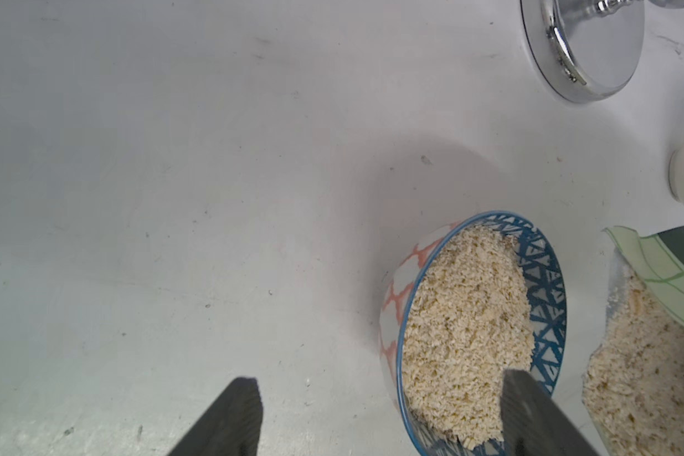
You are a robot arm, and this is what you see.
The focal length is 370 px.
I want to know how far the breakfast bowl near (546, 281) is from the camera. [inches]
8.2
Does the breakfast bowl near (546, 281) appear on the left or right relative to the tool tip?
right
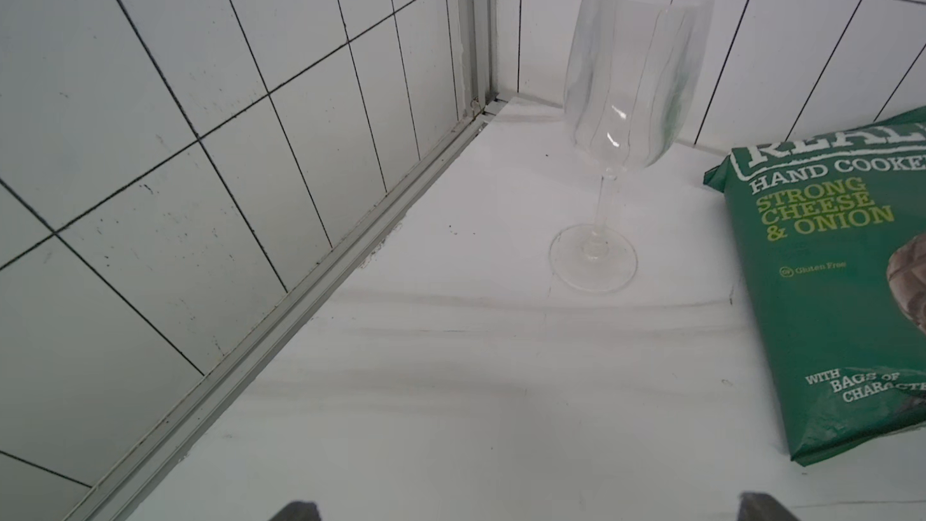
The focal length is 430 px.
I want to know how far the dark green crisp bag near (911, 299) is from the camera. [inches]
9.7
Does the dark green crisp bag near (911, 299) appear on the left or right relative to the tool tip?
right
